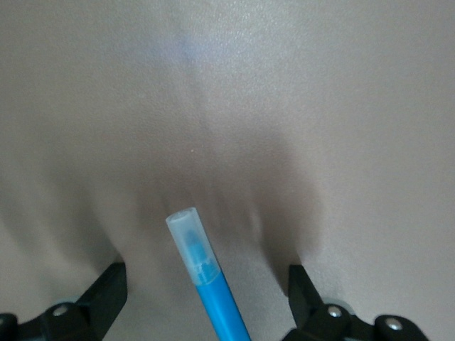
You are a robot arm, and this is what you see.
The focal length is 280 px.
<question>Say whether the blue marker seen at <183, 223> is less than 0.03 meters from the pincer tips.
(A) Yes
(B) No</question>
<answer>B</answer>
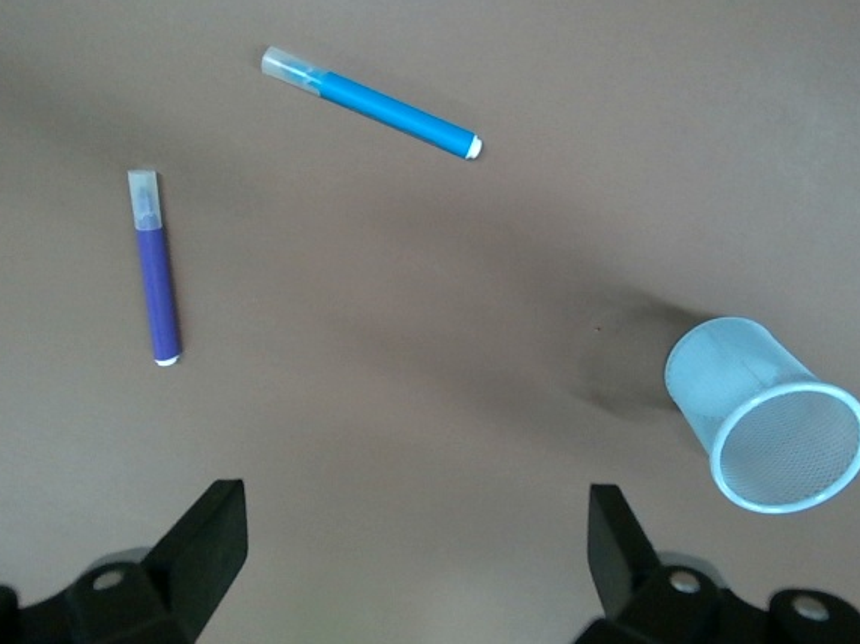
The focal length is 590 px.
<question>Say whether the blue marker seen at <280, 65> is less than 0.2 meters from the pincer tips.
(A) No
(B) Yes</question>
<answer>A</answer>
